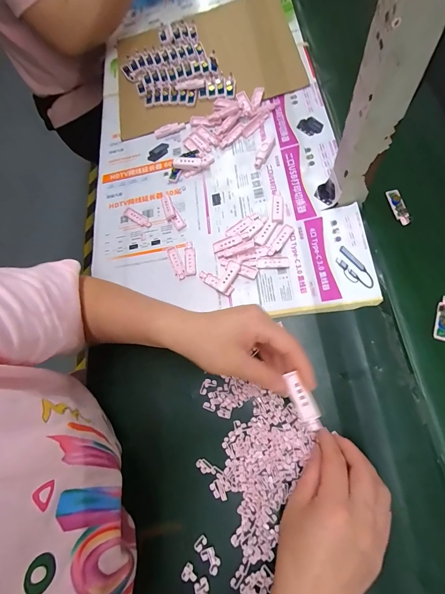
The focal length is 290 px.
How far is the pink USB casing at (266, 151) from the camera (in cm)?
45.8
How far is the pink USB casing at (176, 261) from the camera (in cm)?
42.9
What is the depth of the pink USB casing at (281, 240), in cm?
40.3
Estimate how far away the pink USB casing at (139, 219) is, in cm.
46.8
